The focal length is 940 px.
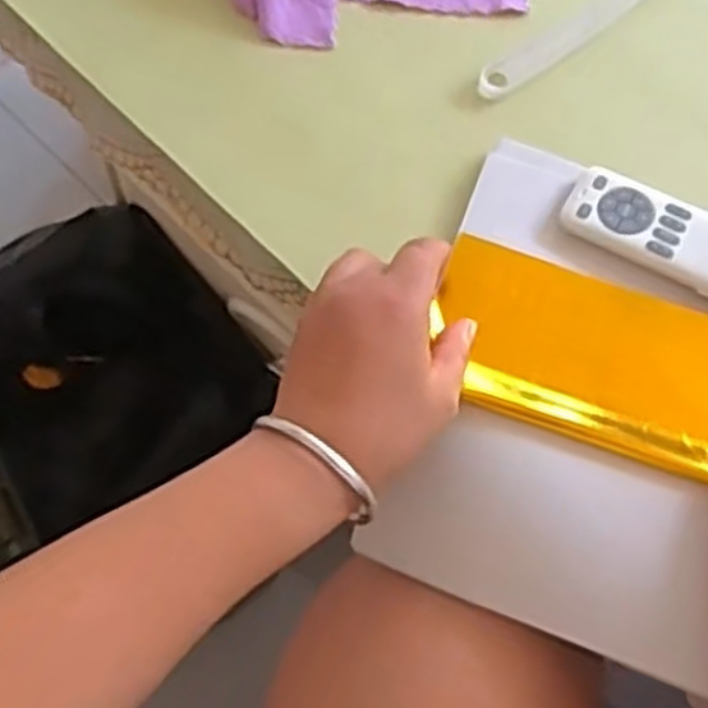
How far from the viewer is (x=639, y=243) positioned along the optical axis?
49.1cm

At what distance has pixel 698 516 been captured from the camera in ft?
1.412

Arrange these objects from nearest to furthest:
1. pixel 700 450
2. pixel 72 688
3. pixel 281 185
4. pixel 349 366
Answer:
pixel 72 688
pixel 349 366
pixel 700 450
pixel 281 185

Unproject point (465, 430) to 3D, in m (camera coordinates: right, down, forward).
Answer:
(0.055, 0.036, 0.466)

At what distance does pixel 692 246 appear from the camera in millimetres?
487

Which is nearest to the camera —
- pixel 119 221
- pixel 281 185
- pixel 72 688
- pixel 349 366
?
pixel 72 688

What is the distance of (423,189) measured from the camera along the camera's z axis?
20.93 inches

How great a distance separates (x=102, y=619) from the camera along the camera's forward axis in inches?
14.69

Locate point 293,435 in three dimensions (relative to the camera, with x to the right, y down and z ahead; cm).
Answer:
(-2.5, 3.4, 41.7)

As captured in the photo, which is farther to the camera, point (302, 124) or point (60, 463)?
point (60, 463)

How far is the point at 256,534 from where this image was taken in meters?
0.393

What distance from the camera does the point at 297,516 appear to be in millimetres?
400

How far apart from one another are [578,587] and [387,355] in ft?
0.462

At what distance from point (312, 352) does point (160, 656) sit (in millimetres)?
135

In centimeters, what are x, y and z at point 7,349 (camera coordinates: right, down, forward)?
(-29.1, -0.7, 83.0)

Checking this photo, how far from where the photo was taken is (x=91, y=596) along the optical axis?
378mm

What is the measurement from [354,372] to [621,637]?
6.60 inches

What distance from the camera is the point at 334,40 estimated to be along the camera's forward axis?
0.577 meters

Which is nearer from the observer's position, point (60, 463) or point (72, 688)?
point (72, 688)

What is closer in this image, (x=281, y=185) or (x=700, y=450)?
(x=700, y=450)

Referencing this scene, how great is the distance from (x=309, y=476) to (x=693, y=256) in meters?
0.235

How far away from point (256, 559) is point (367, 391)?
8.0cm

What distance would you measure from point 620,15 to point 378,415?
0.339 meters
